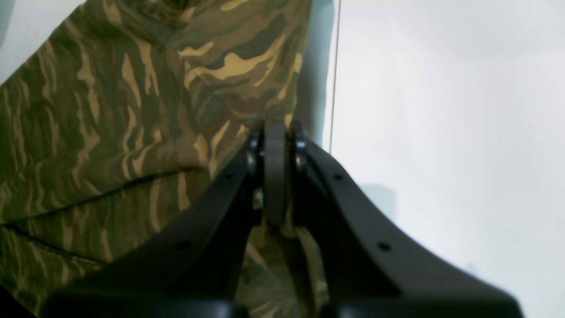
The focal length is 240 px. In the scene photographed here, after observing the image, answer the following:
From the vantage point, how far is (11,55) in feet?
0.95

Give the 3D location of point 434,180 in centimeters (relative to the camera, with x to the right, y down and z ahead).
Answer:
(10.3, 1.4, 16.4)

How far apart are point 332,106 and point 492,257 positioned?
0.15m

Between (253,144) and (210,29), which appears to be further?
(210,29)

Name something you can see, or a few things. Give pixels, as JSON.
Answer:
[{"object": "t-shirt", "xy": [110, 110]}]

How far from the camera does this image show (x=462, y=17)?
0.505 ft

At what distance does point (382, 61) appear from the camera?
16.9 centimetres

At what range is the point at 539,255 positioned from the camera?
14.9 centimetres

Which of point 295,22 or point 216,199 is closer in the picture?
point 216,199

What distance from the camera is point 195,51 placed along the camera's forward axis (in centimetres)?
19.3

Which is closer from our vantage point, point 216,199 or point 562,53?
point 216,199

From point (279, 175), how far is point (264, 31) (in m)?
0.13

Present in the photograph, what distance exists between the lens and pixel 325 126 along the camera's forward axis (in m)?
0.18

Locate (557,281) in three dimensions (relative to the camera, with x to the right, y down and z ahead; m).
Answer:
(0.171, 0.076, 0.146)

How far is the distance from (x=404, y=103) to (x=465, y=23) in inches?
2.39

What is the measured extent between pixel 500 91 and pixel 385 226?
0.15 meters

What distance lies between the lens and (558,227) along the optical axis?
5.71 inches

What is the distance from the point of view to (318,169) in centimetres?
8.7
